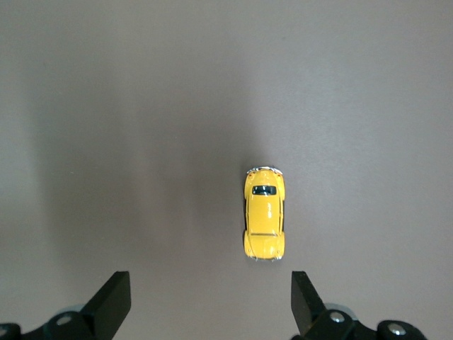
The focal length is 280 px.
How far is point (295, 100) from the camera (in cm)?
31.9
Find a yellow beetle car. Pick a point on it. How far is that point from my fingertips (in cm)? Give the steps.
Where the fingertips would meet: pixel (211, 276), depth ~ 16.4 cm
Yellow beetle car: pixel (265, 182), depth ~ 30.9 cm
Ahead = object depth - fingertip depth = 30.9 - 16.4 = 14.5 cm
Right of the fingertips ~ 5.1 cm
Down from the fingertips ~ -5.2 cm
Straight-line distance = sqrt(ahead**2 + right**2 + down**2) = sqrt(14.5**2 + 5.1**2 + (-5.2)**2) = 16.2 cm
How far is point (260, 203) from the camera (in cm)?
30.6
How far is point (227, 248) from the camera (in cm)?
35.4
